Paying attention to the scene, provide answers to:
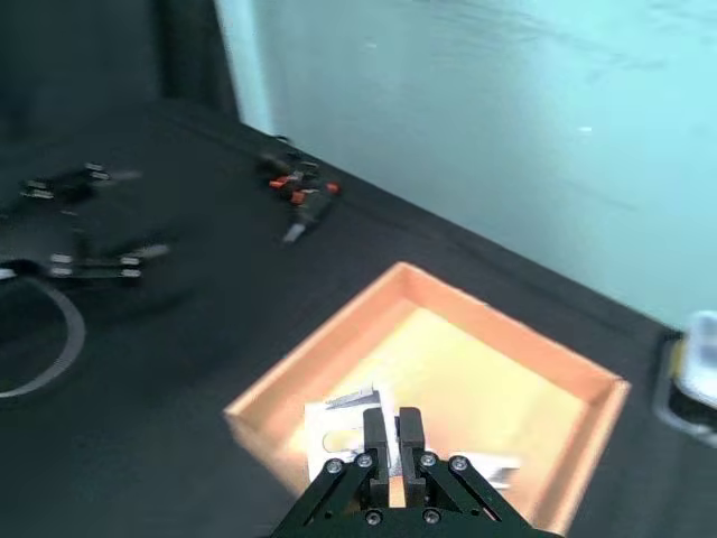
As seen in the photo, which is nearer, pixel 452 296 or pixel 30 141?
pixel 452 296

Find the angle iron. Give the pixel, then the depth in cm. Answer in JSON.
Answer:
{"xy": [341, 409], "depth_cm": 16.8}

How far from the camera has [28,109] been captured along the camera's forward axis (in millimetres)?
707

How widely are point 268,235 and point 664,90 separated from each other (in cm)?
51.7

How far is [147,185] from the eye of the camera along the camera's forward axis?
0.559 m

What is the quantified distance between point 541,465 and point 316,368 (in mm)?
180

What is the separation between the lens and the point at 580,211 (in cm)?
69.4

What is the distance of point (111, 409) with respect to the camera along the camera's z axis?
33.3cm

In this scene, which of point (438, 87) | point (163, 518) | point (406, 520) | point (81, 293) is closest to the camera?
point (406, 520)

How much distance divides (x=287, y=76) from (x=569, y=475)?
0.959 m

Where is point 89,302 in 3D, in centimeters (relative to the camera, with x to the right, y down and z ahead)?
(-25.2, 3.0, 41.0)

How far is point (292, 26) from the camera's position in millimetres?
905

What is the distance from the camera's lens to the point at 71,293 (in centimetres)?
41.7

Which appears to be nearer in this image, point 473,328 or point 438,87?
point 473,328

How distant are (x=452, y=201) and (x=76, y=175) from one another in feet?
2.174

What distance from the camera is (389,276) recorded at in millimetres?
394

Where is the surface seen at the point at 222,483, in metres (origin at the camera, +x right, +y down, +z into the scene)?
(-0.091, 0.145, 0.296)

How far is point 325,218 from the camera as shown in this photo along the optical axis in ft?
1.701
